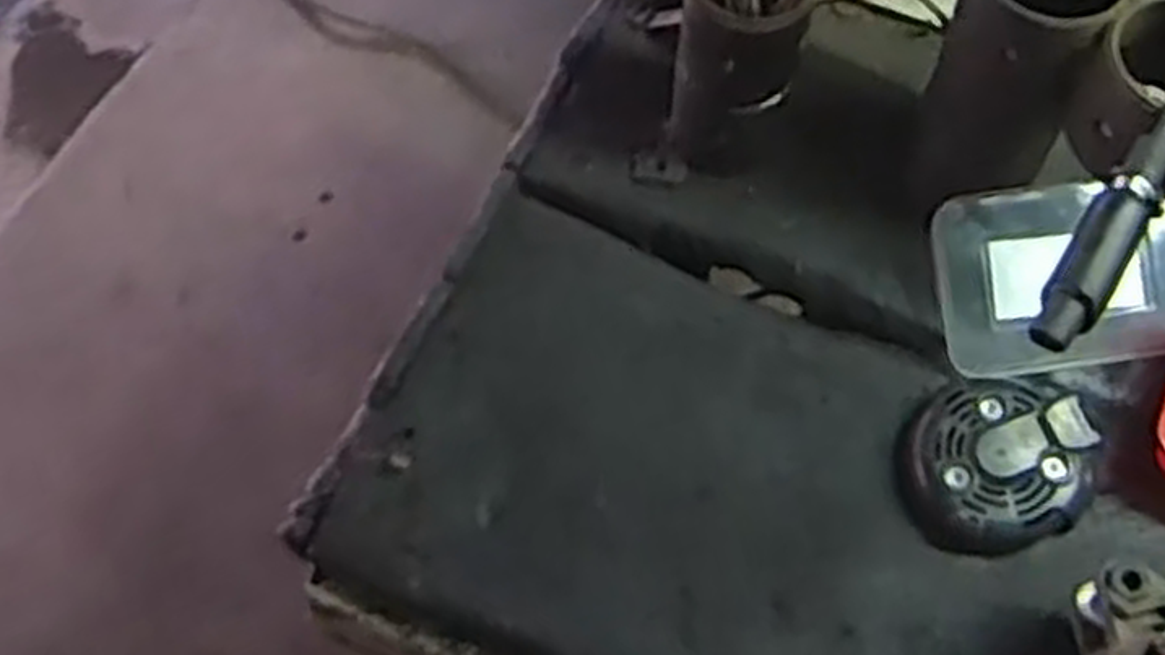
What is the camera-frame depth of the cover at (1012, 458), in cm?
79.4
